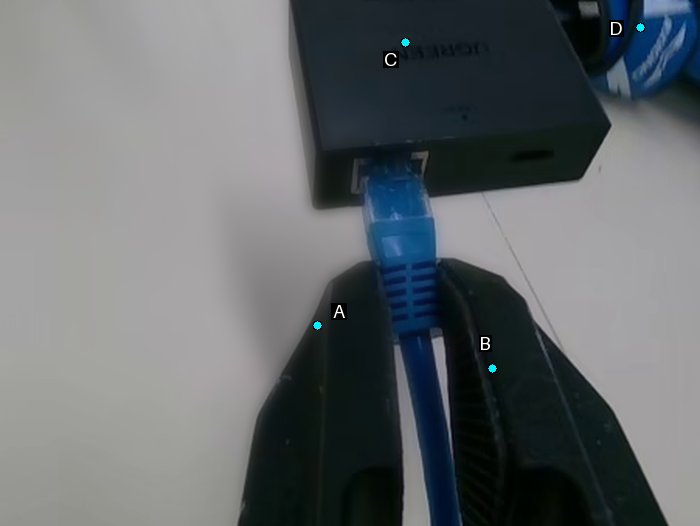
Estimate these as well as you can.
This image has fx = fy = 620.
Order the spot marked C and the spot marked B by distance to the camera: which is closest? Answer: the spot marked B
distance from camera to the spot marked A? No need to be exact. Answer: 8 cm
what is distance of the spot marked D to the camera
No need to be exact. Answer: 33 cm
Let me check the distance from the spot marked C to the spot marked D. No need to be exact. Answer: 28 cm
